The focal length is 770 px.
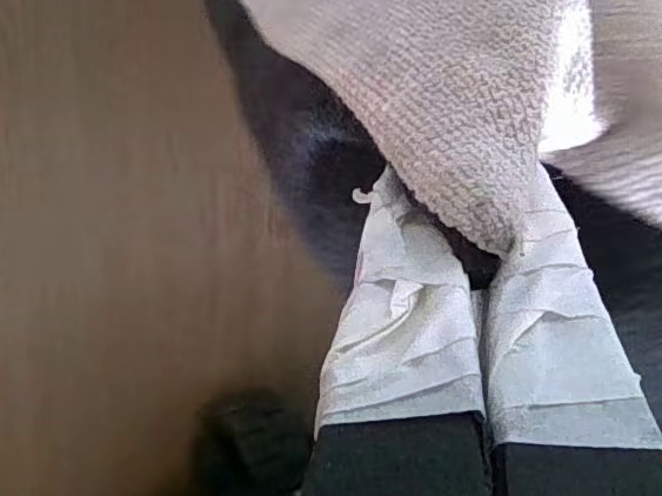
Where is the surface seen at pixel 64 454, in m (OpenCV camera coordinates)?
(-0.218, 0.168, 0.657)

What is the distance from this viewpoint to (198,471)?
725 millimetres

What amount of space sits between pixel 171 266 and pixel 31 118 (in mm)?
167

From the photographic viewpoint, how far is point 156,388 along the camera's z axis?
2.260ft

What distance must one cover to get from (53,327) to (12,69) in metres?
0.204

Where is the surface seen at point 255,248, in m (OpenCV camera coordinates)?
(-0.068, -0.001, 0.714)

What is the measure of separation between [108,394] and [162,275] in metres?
0.108

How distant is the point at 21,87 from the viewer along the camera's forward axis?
1.916 feet

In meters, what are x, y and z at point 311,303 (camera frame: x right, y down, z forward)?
(-0.018, 0.053, 0.757)

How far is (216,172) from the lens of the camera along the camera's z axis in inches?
26.77

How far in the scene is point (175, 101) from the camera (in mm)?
647

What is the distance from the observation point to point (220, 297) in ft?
2.314

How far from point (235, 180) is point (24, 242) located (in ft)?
0.595

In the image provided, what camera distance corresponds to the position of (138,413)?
2.244 feet

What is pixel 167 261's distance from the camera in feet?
2.202

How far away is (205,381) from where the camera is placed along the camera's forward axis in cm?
71.2
